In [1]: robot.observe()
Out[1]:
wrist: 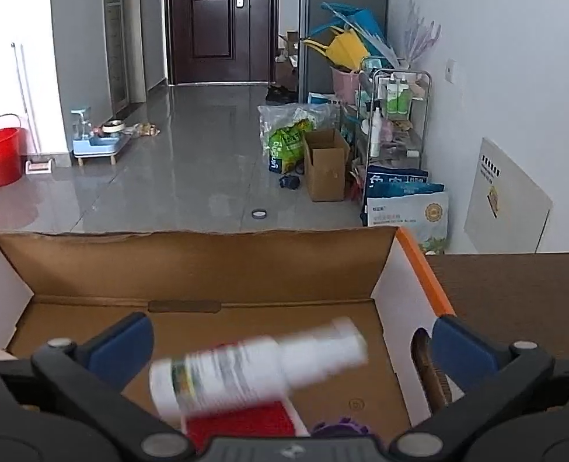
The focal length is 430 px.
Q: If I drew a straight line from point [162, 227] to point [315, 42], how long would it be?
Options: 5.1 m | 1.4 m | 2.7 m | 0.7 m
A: 1.4 m
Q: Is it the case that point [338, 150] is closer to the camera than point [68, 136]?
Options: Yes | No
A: Yes
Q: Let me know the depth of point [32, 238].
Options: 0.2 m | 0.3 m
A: 0.3 m
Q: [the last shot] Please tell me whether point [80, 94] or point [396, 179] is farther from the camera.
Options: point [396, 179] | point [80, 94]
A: point [80, 94]
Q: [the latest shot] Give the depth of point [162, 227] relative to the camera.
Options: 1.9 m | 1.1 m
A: 1.9 m
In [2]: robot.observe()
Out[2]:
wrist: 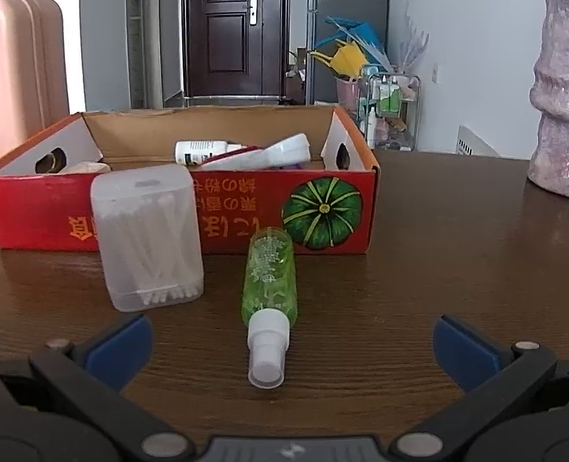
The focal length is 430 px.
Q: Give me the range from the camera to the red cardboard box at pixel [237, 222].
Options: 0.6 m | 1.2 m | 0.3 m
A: 0.3 m
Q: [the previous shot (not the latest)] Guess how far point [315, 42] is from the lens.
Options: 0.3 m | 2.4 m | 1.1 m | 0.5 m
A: 2.4 m
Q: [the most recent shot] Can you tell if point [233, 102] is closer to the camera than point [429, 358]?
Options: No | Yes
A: No
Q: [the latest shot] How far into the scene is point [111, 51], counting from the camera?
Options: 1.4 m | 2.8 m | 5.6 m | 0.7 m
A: 2.8 m
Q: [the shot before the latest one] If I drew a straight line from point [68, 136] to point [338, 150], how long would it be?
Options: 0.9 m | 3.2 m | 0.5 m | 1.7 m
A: 1.7 m
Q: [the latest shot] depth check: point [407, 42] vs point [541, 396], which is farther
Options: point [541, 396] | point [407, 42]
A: point [407, 42]
